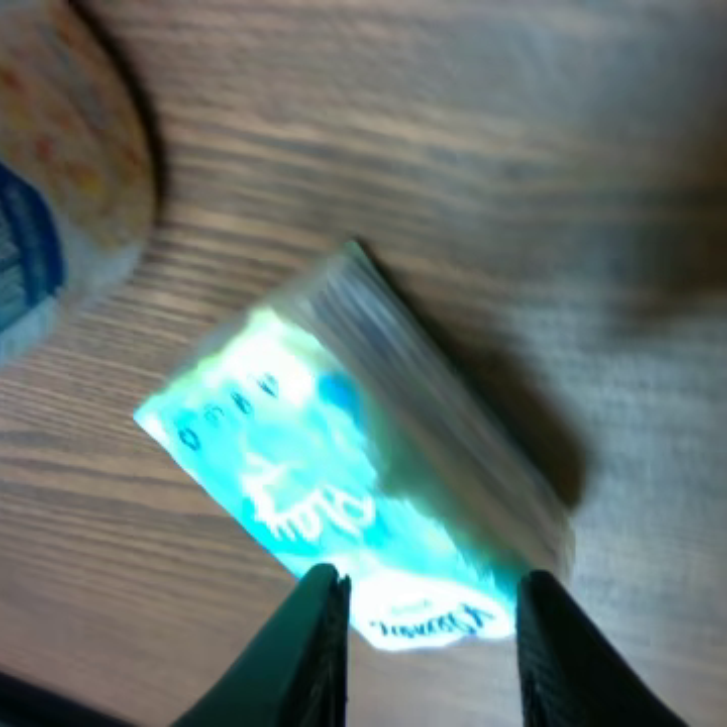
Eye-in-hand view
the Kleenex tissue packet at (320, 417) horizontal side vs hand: left
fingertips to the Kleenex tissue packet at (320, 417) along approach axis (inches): 0.8
